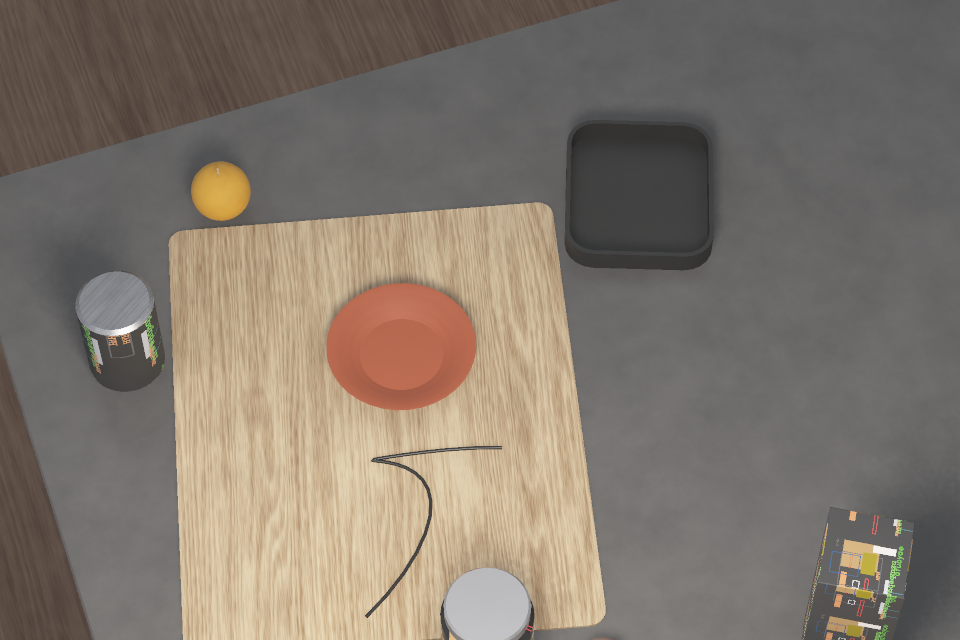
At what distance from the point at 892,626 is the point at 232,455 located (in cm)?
66.1

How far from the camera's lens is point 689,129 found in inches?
105.66

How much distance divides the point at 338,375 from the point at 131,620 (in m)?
0.312

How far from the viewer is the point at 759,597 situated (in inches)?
95.16

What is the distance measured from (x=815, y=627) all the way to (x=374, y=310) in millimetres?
575

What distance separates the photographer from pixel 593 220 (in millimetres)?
2643

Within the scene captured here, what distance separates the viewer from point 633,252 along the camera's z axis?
2.596 meters

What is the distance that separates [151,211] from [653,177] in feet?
1.685

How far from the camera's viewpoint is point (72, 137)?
3808 mm

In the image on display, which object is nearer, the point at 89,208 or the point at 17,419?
the point at 89,208

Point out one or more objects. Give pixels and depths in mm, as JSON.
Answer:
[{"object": "box", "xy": [859, 577], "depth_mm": 2192}]

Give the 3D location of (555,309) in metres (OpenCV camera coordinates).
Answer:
(0.075, -0.010, 2.586)

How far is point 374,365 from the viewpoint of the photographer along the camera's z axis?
8.356ft

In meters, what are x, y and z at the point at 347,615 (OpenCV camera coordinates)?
(-0.122, 0.272, 2.406)

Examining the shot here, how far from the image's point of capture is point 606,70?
2751 mm

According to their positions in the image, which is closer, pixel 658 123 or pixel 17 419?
pixel 658 123

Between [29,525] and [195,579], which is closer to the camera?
[195,579]

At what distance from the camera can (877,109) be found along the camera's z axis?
2.722 metres
